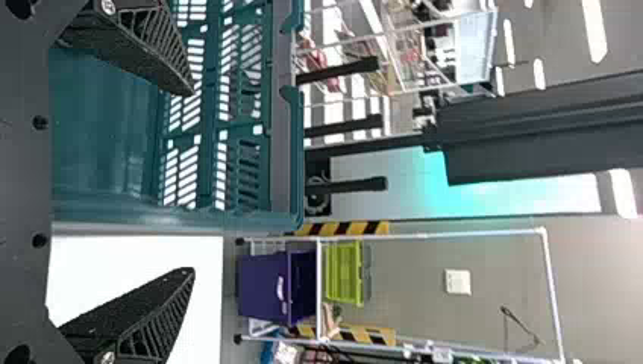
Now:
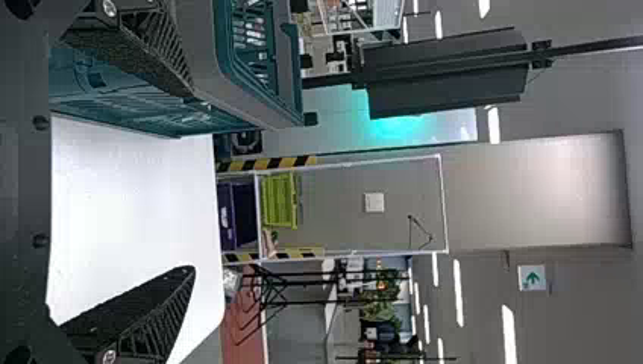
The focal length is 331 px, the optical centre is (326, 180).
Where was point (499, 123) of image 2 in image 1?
[633, 190]
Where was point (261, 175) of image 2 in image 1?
[325, 242]
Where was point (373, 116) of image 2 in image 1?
[452, 182]
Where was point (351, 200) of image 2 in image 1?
[428, 278]
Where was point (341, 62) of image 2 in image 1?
[429, 117]
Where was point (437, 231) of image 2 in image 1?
[545, 333]
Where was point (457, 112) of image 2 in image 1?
[567, 177]
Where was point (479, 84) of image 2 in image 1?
[600, 144]
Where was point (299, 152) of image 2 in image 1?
[371, 217]
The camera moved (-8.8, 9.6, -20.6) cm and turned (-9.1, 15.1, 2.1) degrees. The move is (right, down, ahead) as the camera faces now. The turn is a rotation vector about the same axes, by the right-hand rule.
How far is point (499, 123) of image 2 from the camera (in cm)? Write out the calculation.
Same point in image 1: (633, 190)
Lens distortion: small
Without the rotation = (633, 190) rotated by (9.1, -15.1, -2.1) degrees = (501, 132)
Disparity in y = 132 - 123 = 9 px, too small to triangulate
Estimated depth ≈ 352.2 cm
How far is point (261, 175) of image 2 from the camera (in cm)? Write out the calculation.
Same point in image 1: (325, 242)
Lens distortion: small
Without the rotation = (325, 242) rotated by (9.1, -15.1, -2.1) degrees = (238, 191)
Disparity in x = 238 - 261 = -23 px
Pixels from centre = 238 - 326 = -88 px
Depth = (focal length * move right - pixels from centre * move ahead) / disparity = (331 * (-8.8) - (-88) * (-20.6)) / (-23) = (-2912.8 - 1812.8) / (-23) = -4725.6 / (-23) = 205.5 cm
